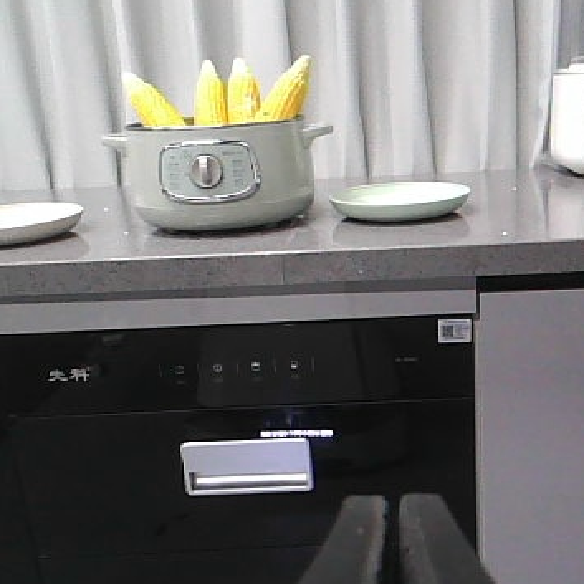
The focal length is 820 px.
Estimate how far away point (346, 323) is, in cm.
98.9
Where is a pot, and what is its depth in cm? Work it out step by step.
Location: (242, 174)
Endpoints: (128, 179), (311, 171)
Apparent size = √((311 − 128)² + (179 − 171)²) = 183 px
Physical size ≈ 23.6 cm
Depth = focal length × physical size ÷ apparent size = 820 × 23.6 ÷ 183 = 105.7 cm
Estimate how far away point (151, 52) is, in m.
1.487
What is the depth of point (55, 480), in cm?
106.2
